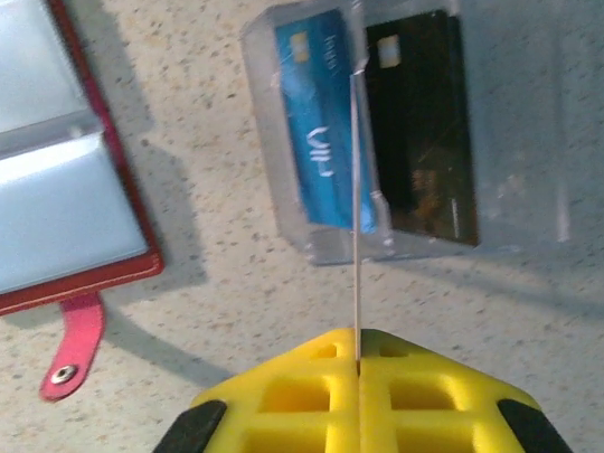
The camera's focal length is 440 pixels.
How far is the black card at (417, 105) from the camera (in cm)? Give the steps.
Physical size ≈ 8.5 cm
Edge pixels: (409, 16), (430, 235)
Size in pixels = √((430 - 409)² + (235 - 16)²) = 220 px
Distance from the camera = focal length · physical size / size in pixels = 440 · 8.5 / 220 = 17.0 cm
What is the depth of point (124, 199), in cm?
20.9
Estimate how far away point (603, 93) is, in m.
0.216
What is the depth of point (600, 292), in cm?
24.4
